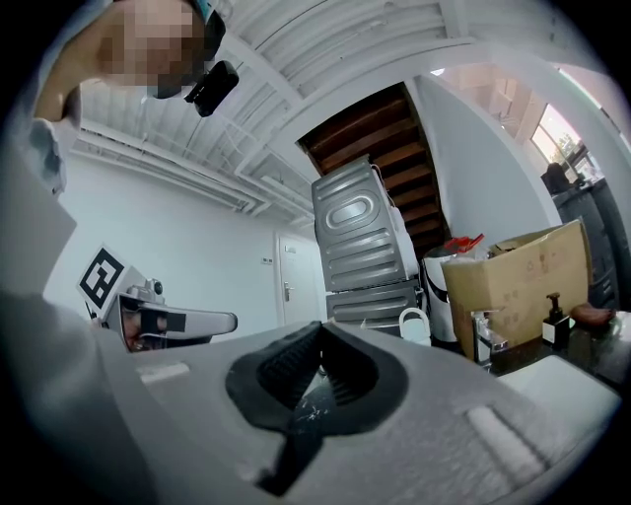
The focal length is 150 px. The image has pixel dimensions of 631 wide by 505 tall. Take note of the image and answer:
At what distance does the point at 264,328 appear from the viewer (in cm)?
196.1

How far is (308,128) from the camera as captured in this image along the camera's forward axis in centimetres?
125.8

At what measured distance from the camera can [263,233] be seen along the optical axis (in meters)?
2.464

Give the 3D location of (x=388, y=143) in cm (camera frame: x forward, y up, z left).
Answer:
(136.6, 114.9, -76.4)

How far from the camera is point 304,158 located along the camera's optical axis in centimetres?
161.4

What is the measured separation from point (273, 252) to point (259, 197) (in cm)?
97.4

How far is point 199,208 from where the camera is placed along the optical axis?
5.357 ft

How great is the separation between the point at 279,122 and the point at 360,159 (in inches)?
35.64

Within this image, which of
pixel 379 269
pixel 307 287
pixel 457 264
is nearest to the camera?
pixel 457 264

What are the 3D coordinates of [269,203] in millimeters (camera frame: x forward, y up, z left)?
(2133, 659, 757)

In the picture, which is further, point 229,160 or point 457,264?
point 229,160

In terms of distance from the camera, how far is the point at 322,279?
3.516 metres

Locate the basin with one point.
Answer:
[583,387]

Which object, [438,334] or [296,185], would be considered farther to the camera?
[296,185]

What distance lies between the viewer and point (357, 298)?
781mm

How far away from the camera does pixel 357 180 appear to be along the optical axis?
2.984 ft

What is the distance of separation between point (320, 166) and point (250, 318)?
2211mm

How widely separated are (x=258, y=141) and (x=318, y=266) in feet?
9.226
